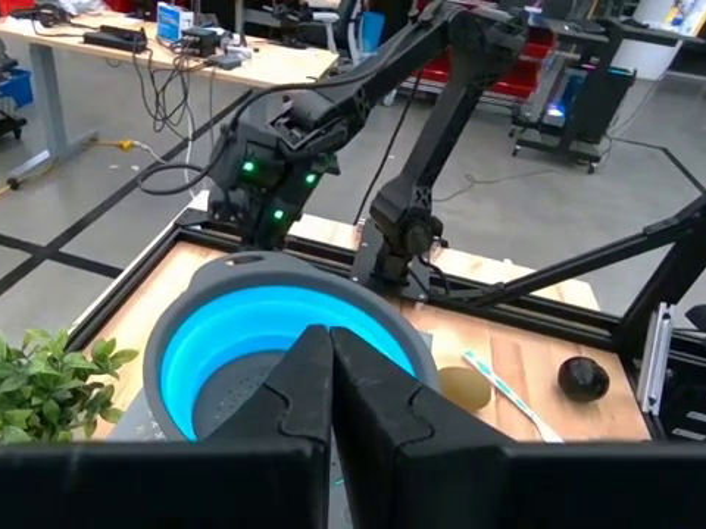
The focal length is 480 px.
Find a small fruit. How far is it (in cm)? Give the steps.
Location: (581, 375)
Edge pixels: (583, 357), (583, 401)
Apparent size = 401 - 357 = 44 px
Real size: about 5.7 cm
Depth = focal length * real size / apparent size = 480 * 5.7 / 44 = 62.2 cm
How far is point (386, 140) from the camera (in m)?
3.598
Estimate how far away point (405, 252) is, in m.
0.737
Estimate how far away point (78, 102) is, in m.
3.517
